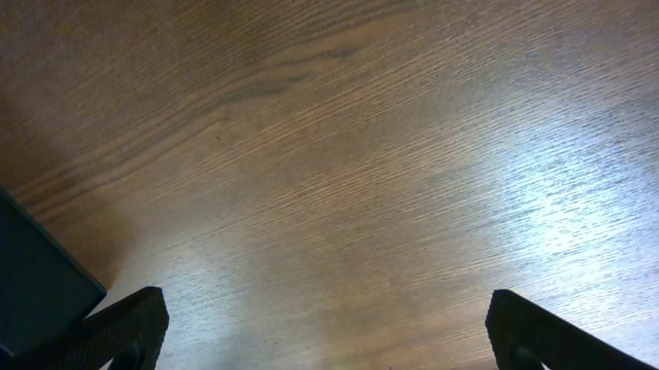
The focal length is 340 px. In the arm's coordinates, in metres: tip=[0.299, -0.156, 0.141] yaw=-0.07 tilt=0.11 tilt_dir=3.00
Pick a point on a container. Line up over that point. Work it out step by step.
Container: at (30, 283)
Going straight down, the gripper lands at: (350, 145)
Gap right in the image: about -0.259 m
Gap up in the image: about -0.119 m
Image right, in the arm's axes = (cos(yaw), sin(yaw)) = (cos(-0.07), sin(-0.07)) = (0.998, -0.070)
Image up, in the arm's axes = (-sin(yaw), cos(yaw)) = (0.070, 0.998)
Move = gap right * image right + gap up * image up = -0.259 * (0.998, -0.070) + (-0.119) * (0.070, 0.998) = (-0.267, -0.101) m
New position = tip + move = (0.299, -0.156) + (-0.267, -0.101) = (0.032, -0.257) m
Distance to move = sqrt((-0.267)^2 + (-0.101)^2) = 0.285 m
Lined up to begin with (within 0.02 m)? 0.285 >= 0.02, so no
